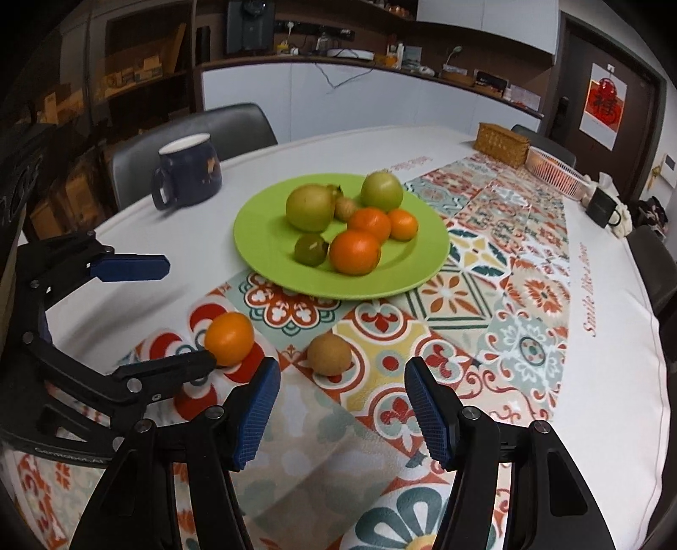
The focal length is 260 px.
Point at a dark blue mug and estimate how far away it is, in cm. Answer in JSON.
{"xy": [188, 171], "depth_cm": 26.8}
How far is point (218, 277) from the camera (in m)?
0.219
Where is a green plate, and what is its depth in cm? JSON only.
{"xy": [262, 254], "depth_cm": 21.5}
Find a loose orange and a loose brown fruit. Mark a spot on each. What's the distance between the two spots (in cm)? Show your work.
Loose orange: at (229, 339), depth ~ 14.8 cm
Loose brown fruit: at (329, 354), depth ~ 15.2 cm
Difference in the image plane ~ 6.2 cm
Depth difference = 15.2 - 14.8 = 0.4 cm
Distance = sqrt(difference in the image plane**2 + depth difference**2) = sqrt(6.2**2 + 0.4**2) = 6.2 cm
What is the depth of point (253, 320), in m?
0.191
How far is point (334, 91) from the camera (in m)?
1.003
